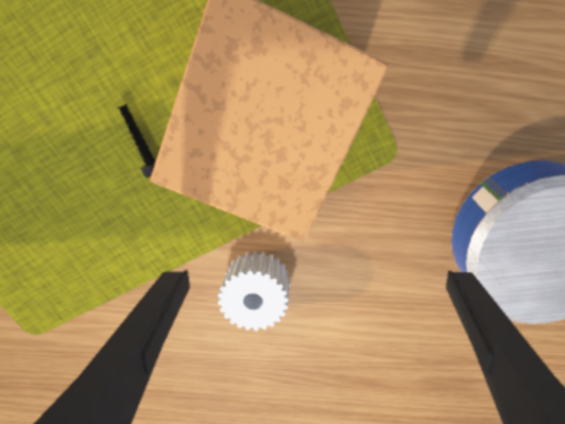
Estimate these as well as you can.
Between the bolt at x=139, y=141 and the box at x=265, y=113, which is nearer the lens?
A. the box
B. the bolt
A
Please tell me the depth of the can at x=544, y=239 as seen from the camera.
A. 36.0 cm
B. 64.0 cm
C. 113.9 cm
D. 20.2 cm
D
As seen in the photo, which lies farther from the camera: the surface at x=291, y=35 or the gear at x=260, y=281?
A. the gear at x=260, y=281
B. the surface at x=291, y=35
A
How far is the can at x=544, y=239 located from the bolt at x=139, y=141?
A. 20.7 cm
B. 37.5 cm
A
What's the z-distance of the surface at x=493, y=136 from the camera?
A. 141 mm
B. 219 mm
B
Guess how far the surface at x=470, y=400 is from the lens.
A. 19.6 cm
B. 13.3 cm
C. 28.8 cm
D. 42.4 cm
C
